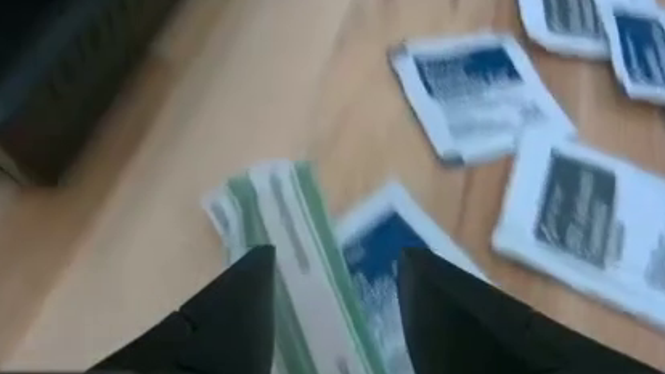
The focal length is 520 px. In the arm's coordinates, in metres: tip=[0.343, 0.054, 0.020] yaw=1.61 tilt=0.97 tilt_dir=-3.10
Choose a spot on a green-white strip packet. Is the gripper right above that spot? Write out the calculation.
Green-white strip packet: pixel (314, 273)
Where the gripper would land: (332, 320)
Offset right in the image ≈ -0.004 m
Offset up in the image ≈ 0.013 m
Image right, in the arm's axes = (cos(yaw), sin(yaw)) = (cos(1.61), sin(1.61)) = (-0.039, 0.999)
Image up, in the arm's axes = (-sin(yaw), cos(yaw)) = (-0.999, -0.039)
Move = offset right * image right + offset up * image up = -0.004 * (-0.039, 0.999) + 0.013 * (-0.999, -0.039) = (-0.013, -0.005) m
Target = tip + move = (0.343, 0.054) + (-0.013, -0.005) = (0.330, 0.049) m
Distance to move = sqrt((-0.013)^2 + (-0.005)^2) = 0.014 m
Lined up (within 0.02 m)? 0.014 < 0.02, so yes
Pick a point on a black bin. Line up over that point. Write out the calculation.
Black bin: pixel (0, 32)
Where the gripper would land: (332, 320)
Offset right in the image ≈ -0.113 m
Offset up in the image ≈ 0.101 m
Image right, in the arm's axes = (cos(yaw), sin(yaw)) = (cos(1.61), sin(1.61)) = (-0.039, 0.999)
Image up, in the arm's axes = (-sin(yaw), cos(yaw)) = (-0.999, -0.039)
Move = offset right * image right + offset up * image up = -0.113 * (-0.039, 0.999) + 0.101 * (-0.999, -0.039) = (-0.096, -0.117) m
Target = tip + move = (0.343, 0.054) + (-0.096, -0.117) = (0.247, -0.063) m
Distance to move = sqrt((-0.096)^2 + (-0.117)^2) = 0.151 m
Lined up before the move (within 0.02 m)? 0.151 >= 0.02, so no
